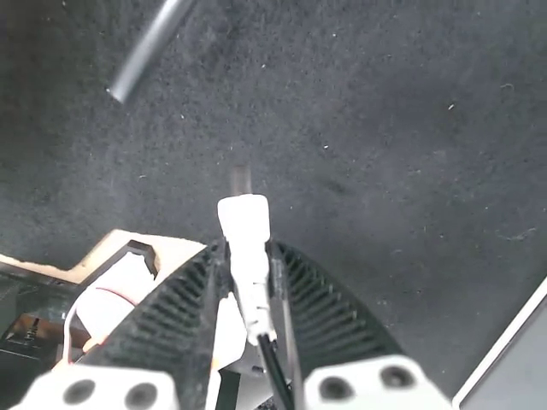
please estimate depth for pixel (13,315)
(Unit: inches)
I'd say 10.1 inches.

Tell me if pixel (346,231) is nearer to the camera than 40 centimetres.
Yes.

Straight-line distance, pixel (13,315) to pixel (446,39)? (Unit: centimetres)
Straight line: 29.8 centimetres.

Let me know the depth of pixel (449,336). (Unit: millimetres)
Close to 249 millimetres.

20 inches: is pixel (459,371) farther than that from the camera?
No.

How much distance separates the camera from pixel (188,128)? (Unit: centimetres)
That's 19.1 centimetres.

